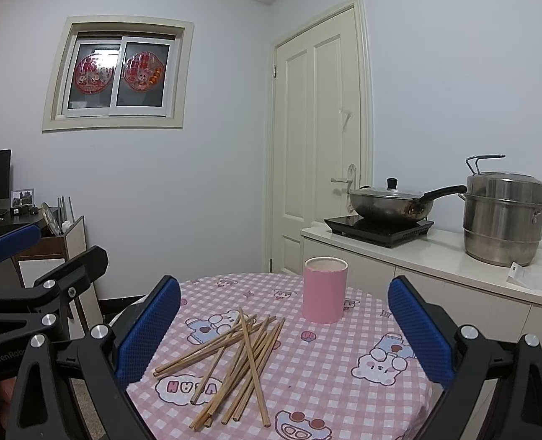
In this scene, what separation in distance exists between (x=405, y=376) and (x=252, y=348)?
0.230 metres

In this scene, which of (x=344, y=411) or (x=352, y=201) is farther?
(x=352, y=201)

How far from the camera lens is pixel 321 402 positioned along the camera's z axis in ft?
0.838

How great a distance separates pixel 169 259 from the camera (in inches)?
67.66

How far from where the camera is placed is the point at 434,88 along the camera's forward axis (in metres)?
0.830

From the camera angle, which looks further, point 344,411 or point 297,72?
point 297,72

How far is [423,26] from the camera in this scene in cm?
77.7

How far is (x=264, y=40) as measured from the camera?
1801 mm

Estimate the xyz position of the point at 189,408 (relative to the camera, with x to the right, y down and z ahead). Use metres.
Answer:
(-0.100, 0.227, 0.240)

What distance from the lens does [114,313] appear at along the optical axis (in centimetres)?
153.3

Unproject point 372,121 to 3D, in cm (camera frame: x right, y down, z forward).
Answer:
(49.5, -47.7, 113.6)

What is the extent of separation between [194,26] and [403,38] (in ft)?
4.845

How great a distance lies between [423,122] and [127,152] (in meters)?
1.674

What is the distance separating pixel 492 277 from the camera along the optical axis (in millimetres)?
411

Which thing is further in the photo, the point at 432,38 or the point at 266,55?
the point at 266,55

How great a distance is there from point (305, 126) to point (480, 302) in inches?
56.30

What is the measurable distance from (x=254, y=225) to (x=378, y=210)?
135.1cm

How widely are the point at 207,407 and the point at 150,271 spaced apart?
162.1 centimetres

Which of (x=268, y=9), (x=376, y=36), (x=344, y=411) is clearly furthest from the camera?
(x=268, y=9)

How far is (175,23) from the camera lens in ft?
4.565

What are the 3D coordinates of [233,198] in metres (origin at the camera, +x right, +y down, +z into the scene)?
(-0.278, -0.160, 1.912)

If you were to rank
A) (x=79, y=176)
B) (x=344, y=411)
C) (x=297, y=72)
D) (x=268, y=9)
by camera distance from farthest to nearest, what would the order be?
(x=268, y=9), (x=297, y=72), (x=79, y=176), (x=344, y=411)

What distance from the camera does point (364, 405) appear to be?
0.243 meters
